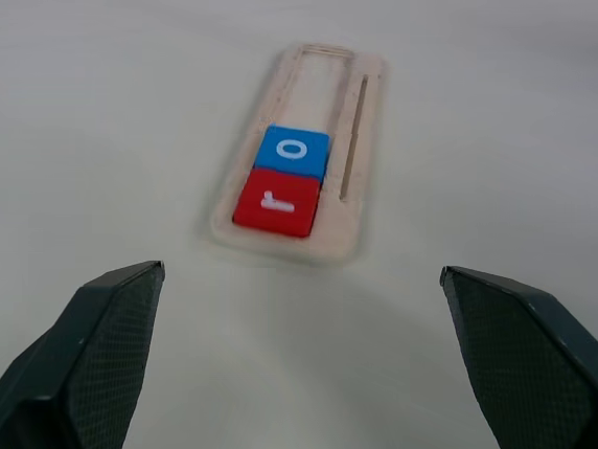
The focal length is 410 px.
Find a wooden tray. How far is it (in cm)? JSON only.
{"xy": [323, 89], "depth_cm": 25.6}
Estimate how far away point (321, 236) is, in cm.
18.1
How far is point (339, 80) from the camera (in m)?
0.26
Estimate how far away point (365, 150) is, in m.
0.22
